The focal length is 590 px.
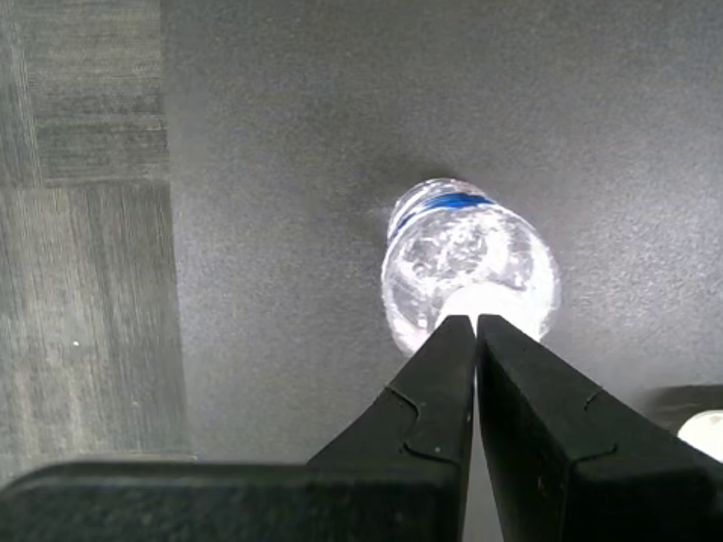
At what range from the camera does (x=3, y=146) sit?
4.312ft

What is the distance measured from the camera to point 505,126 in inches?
13.41

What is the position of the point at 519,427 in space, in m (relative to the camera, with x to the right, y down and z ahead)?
(0.020, 0.020, 0.074)

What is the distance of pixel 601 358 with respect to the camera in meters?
0.372

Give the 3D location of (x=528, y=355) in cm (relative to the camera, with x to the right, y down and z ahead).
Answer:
(2.4, 1.2, 8.4)

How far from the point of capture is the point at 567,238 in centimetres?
35.5

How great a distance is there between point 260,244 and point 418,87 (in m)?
0.132

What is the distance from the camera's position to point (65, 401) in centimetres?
145.4

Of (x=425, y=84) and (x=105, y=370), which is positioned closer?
(x=425, y=84)

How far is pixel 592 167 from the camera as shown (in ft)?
1.131

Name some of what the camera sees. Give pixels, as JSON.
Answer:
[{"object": "water bottle", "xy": [466, 259]}]

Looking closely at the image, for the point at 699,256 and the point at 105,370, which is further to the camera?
the point at 105,370

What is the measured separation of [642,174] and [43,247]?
1345 millimetres

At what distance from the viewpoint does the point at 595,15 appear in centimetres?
32.5

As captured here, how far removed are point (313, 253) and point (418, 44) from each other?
137mm

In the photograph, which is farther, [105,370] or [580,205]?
[105,370]

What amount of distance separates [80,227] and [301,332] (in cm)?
115.2

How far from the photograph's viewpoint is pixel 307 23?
33.1 cm
